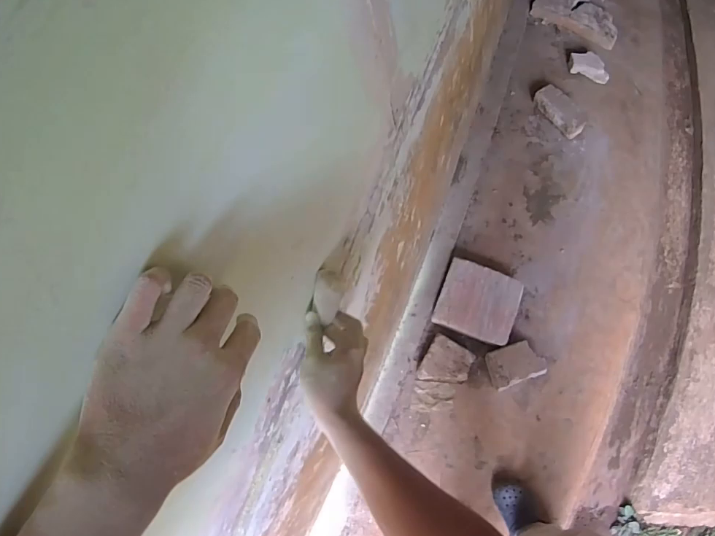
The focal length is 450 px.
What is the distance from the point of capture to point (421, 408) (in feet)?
4.124

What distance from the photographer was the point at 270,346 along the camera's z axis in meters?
0.480

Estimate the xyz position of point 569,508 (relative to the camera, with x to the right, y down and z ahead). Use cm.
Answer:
(65.4, 70.0, 110.0)

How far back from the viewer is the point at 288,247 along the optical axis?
0.445 metres

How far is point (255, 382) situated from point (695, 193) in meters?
1.715

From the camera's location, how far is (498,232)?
4.578ft

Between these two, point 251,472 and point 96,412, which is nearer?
point 96,412

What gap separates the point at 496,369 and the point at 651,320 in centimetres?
60.9

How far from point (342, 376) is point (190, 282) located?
0.881 feet

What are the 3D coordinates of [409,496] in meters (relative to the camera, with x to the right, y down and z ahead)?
(0.053, 0.221, 0.394)

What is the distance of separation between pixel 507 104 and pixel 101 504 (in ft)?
5.501

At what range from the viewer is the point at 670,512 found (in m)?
1.021

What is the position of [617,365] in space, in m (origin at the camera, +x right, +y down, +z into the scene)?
(0.820, 0.282, 1.211)

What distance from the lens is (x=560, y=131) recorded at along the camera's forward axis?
1.462 meters

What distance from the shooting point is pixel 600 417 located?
1.170 metres

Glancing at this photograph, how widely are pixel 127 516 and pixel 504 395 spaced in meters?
1.221

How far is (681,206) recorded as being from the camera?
1.386 metres

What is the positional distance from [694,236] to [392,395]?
122.8cm

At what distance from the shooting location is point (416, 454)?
1206 millimetres
